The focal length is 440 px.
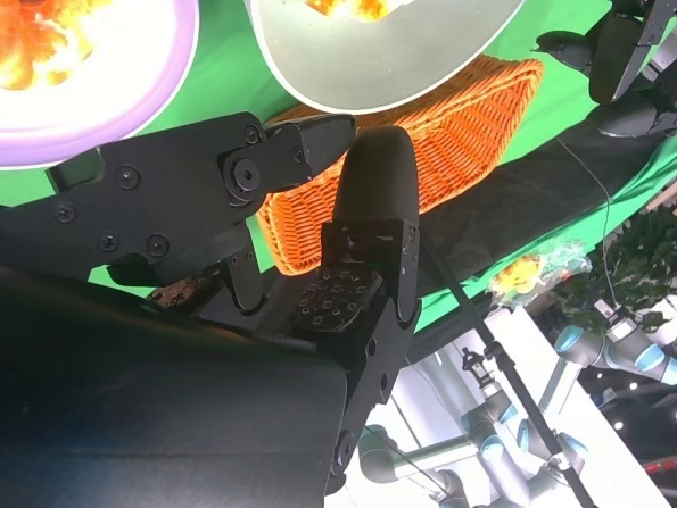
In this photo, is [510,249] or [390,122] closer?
[390,122]

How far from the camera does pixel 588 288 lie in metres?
1.199

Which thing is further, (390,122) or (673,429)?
(673,429)

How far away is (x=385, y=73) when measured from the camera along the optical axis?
316 millimetres

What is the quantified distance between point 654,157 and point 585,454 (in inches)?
44.83

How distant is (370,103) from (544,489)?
171.2 centimetres

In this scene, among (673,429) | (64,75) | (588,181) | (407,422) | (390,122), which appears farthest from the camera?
(673,429)

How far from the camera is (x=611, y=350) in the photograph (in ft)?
3.936

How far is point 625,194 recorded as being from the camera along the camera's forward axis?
1.066 metres

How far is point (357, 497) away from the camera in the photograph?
5.838ft

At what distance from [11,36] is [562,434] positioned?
1.910 metres

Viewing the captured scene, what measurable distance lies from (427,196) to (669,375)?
106.0cm

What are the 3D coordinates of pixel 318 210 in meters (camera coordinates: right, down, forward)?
(-0.023, -0.049, 0.508)

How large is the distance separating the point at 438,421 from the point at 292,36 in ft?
5.831

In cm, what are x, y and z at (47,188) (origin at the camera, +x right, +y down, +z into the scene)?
(-21.4, -4.8, 33.0)

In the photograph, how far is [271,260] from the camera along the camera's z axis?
605 mm

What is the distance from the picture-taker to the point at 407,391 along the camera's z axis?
1856 mm

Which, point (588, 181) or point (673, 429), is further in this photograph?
point (673, 429)

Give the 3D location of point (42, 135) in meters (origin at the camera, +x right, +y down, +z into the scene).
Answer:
(-0.188, -0.075, 0.286)

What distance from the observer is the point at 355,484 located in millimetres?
1792

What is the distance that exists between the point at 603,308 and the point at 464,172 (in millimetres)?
890

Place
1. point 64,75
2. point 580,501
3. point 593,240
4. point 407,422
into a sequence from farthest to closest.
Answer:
point 407,422 → point 593,240 → point 580,501 → point 64,75

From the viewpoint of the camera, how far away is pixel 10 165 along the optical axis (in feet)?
0.916
